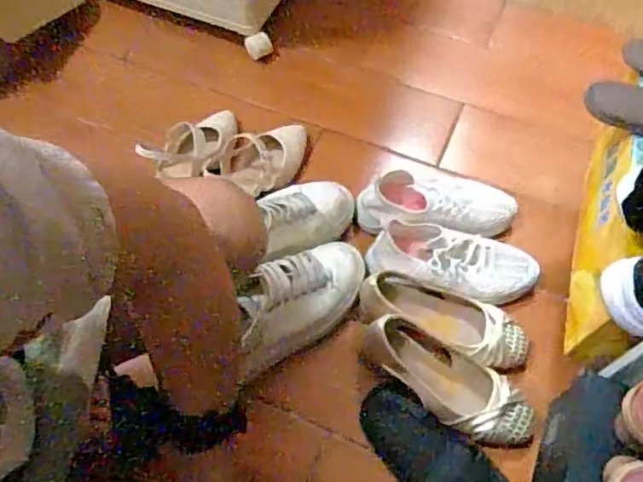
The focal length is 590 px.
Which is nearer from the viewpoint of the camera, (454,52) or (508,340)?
(508,340)

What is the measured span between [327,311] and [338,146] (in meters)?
0.298

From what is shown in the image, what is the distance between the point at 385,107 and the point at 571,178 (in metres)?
0.343

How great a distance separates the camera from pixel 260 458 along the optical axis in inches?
29.32

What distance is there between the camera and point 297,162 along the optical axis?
912mm

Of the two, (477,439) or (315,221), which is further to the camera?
(315,221)

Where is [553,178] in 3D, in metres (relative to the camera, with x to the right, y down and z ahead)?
(0.363, -0.098, 0.921)

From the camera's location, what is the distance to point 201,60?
1116 mm

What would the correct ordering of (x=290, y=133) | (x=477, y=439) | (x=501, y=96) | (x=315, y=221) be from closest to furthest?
(x=477, y=439)
(x=315, y=221)
(x=290, y=133)
(x=501, y=96)

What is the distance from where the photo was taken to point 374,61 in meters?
1.083

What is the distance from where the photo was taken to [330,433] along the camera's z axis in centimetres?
75.8

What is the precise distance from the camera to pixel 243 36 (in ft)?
3.547

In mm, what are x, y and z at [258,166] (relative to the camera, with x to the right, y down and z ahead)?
(-97, -115, 911)

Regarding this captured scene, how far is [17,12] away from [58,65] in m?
0.163

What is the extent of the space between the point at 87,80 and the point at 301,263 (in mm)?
679

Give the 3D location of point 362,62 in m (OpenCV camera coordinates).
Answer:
(0.076, -0.329, 1.088)

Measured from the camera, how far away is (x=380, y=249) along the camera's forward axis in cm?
83.5

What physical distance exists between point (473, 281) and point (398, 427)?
0.227 meters

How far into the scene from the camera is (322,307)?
0.772 metres

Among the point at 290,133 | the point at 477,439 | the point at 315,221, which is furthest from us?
the point at 290,133

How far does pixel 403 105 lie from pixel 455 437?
0.599m

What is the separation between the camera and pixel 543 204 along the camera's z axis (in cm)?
90.7

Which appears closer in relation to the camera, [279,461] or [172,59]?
[279,461]
